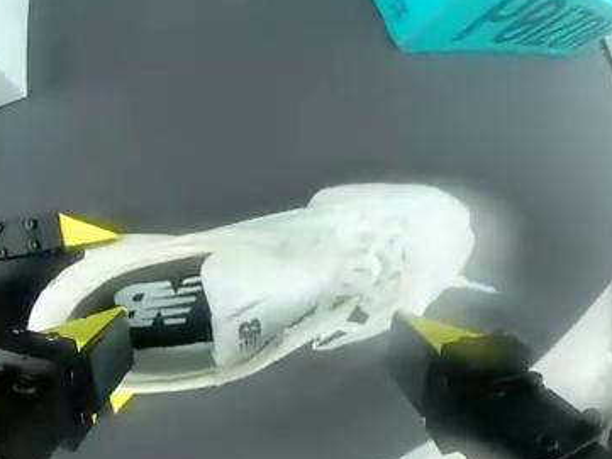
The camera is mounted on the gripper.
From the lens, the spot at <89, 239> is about 181 mm away.
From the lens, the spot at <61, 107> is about 206 mm away.
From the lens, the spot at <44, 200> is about 203 mm away.
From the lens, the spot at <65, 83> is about 207 mm away.
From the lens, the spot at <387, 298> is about 196 mm away.
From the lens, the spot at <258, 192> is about 251 mm away.
